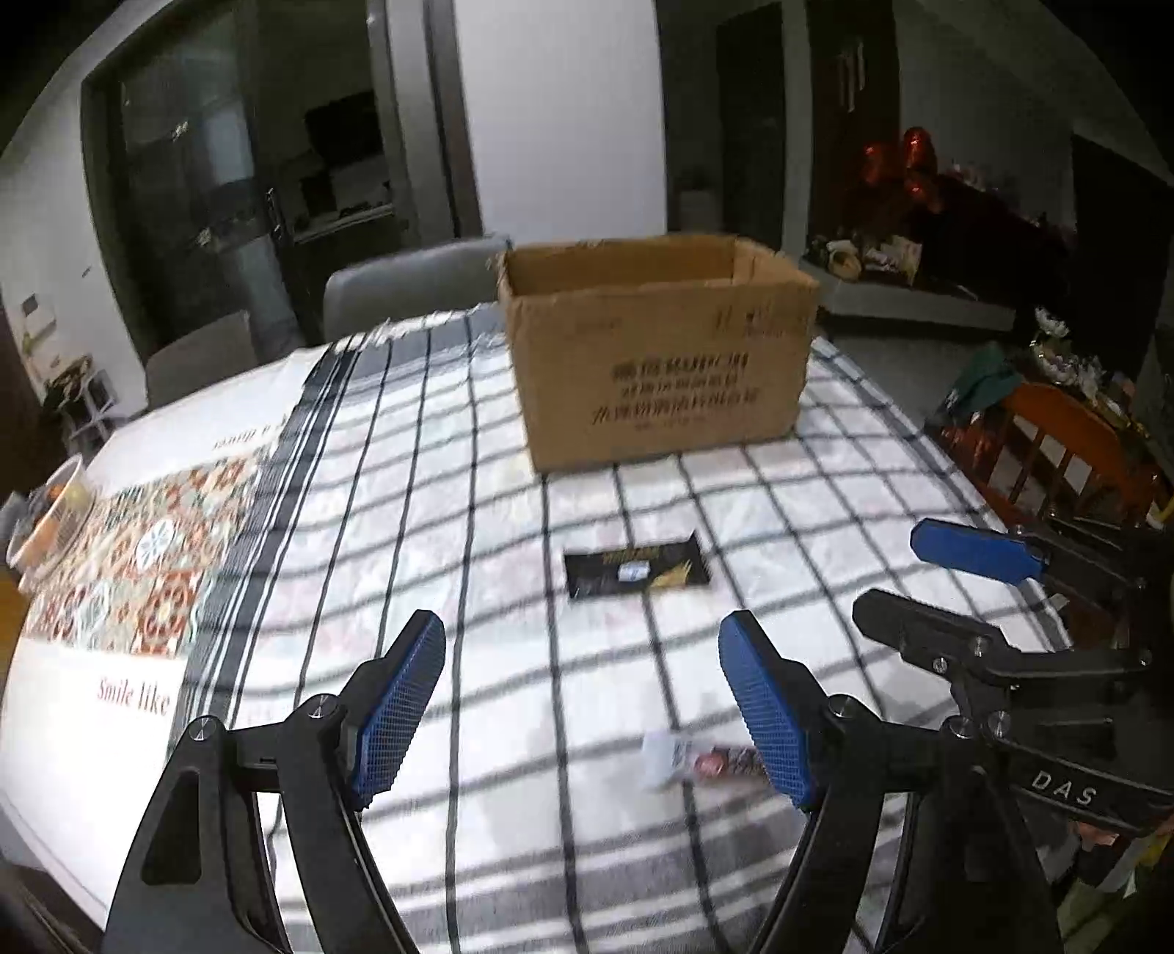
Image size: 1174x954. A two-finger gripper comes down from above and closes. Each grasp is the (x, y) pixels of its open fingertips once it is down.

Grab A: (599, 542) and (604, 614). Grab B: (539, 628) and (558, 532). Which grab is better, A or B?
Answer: A

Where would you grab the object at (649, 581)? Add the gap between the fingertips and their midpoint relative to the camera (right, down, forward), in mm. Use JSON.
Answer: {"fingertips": [[629, 541], [644, 609]], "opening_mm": 55, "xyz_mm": [35, 48, 286]}

